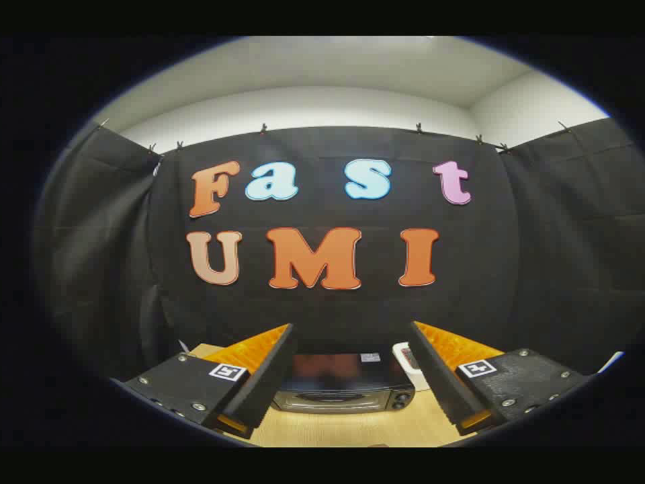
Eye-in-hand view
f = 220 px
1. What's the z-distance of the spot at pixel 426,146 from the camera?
Maybe 40.4 inches.
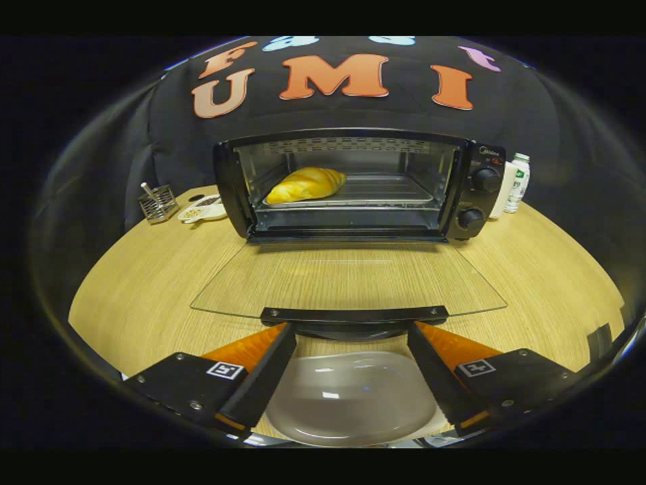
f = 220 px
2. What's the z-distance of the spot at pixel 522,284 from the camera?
Maybe 8.5 inches.
